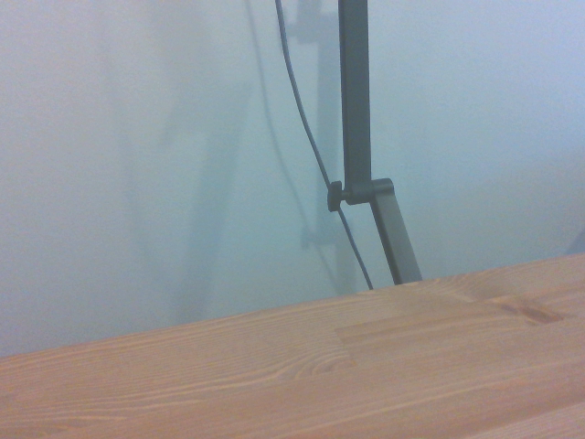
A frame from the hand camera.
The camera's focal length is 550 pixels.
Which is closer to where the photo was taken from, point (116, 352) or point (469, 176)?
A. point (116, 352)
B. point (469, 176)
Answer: A
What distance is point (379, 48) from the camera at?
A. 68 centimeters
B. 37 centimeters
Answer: A
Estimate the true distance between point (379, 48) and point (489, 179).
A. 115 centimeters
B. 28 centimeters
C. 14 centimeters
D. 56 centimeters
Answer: B
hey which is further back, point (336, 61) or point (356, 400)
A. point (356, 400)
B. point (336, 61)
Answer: B
